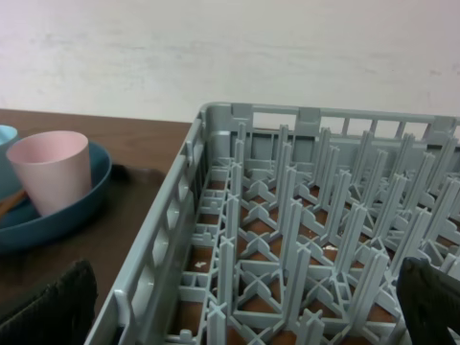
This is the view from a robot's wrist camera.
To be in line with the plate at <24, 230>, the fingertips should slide 20 centimeters to the left.
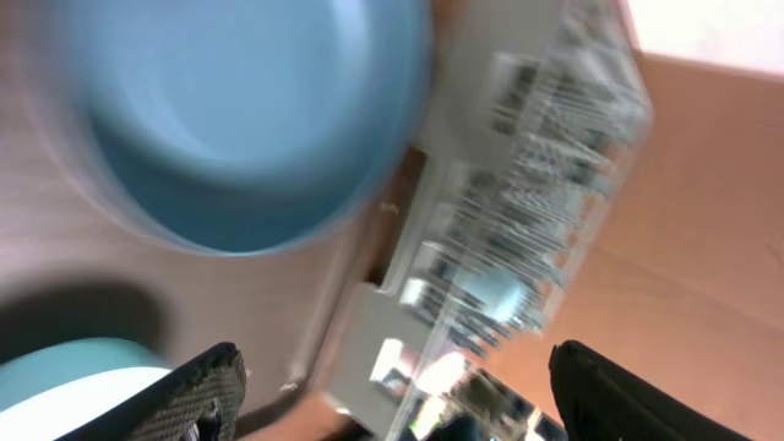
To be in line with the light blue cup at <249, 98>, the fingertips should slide 9 centimeters to the left.
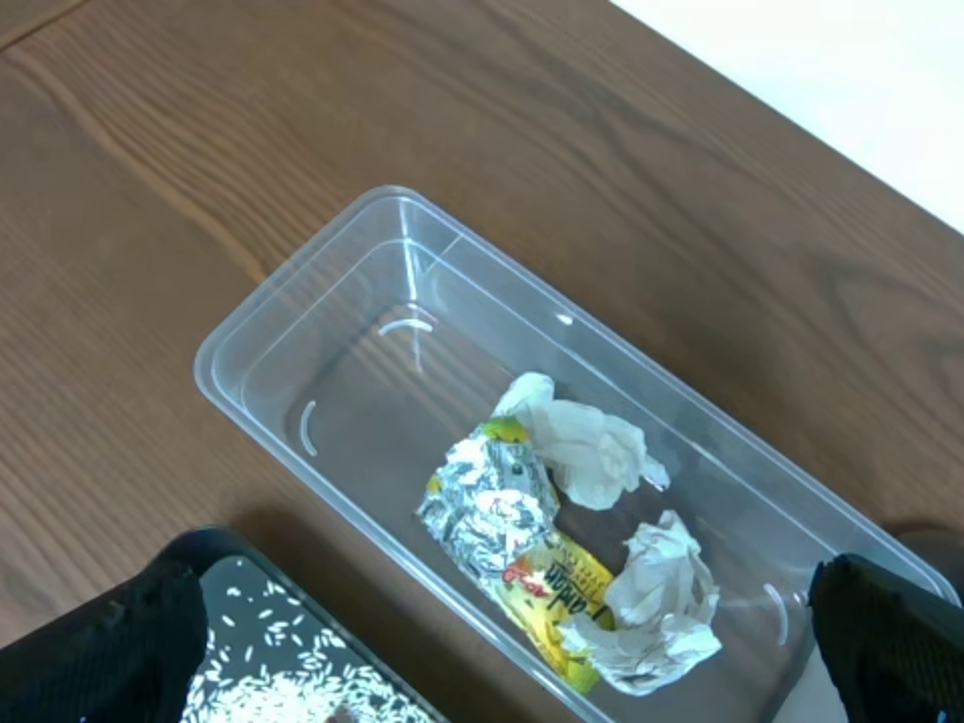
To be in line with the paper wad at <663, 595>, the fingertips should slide 8 centimeters to the right.
